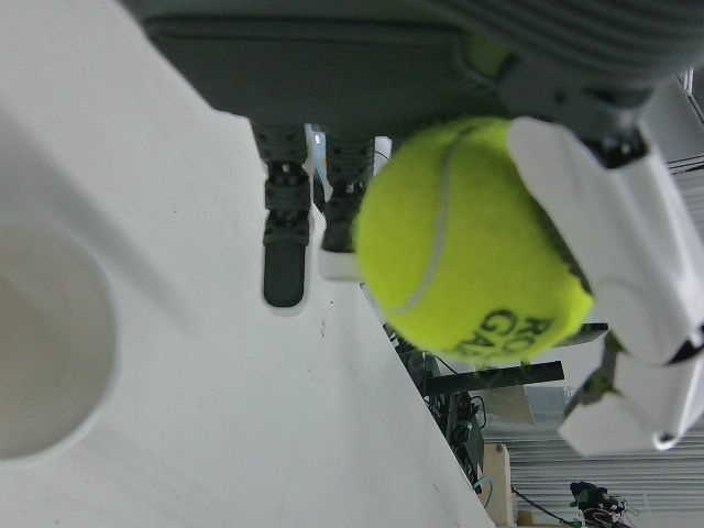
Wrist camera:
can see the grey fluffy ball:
false
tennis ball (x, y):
column 468, row 248
